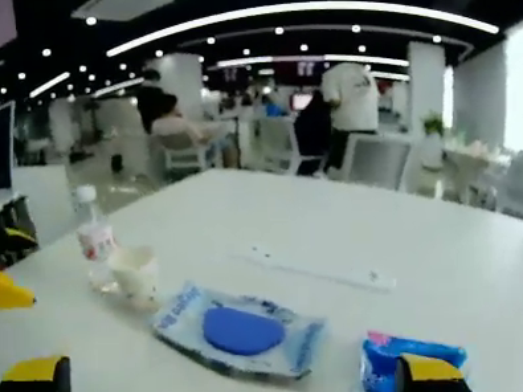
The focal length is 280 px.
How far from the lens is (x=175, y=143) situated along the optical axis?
9.259ft

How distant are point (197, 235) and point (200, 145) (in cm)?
239.2

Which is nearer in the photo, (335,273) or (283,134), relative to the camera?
(335,273)

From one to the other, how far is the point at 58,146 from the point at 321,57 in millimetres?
4617

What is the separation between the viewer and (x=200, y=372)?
0.847ft

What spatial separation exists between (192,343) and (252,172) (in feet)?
2.82

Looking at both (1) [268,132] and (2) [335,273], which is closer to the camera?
(2) [335,273]

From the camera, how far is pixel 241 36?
535.3cm

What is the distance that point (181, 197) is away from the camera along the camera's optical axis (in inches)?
32.89

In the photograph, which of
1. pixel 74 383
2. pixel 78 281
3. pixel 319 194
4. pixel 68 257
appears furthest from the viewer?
pixel 319 194

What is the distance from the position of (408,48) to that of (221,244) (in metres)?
5.86

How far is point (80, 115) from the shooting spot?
4.44 m

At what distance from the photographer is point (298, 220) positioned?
66.1cm

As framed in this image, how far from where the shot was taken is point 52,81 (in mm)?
3918

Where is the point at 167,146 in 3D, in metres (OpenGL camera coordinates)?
(-0.981, 0.550, -2.849)

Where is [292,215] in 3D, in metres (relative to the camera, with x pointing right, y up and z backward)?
(0.078, -0.046, -0.690)

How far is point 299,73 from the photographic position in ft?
9.70
